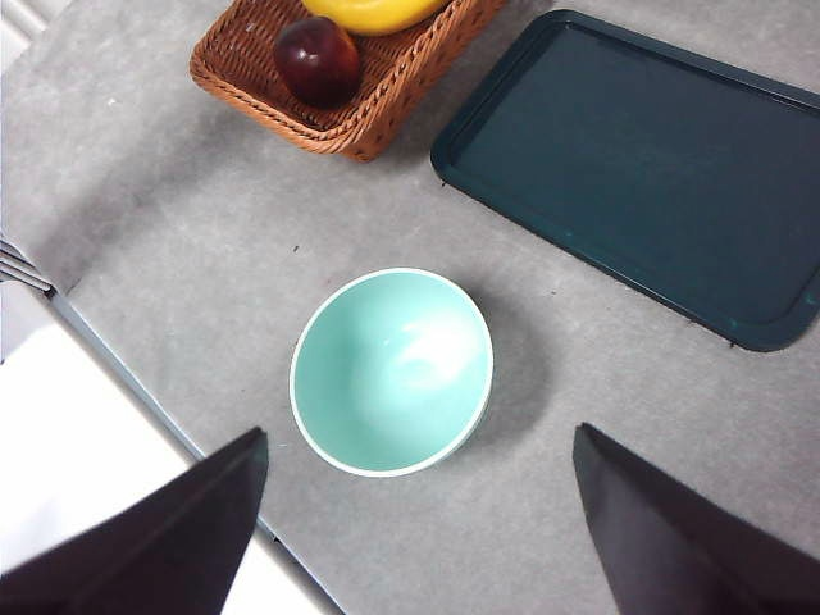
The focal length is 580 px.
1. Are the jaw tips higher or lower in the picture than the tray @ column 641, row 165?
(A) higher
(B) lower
B
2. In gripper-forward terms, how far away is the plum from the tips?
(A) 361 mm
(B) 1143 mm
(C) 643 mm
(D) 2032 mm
A
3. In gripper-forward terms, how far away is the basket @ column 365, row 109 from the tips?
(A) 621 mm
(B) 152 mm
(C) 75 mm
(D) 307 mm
D
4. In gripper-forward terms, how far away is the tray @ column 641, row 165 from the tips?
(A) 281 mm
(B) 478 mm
A
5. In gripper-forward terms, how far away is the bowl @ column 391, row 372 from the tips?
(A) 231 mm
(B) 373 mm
A
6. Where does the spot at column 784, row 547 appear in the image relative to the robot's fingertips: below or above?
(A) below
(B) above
A
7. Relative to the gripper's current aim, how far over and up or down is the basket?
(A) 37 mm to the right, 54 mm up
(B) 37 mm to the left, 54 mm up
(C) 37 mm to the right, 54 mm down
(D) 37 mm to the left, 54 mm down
B
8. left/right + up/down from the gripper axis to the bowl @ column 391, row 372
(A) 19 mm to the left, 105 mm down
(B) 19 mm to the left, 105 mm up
A
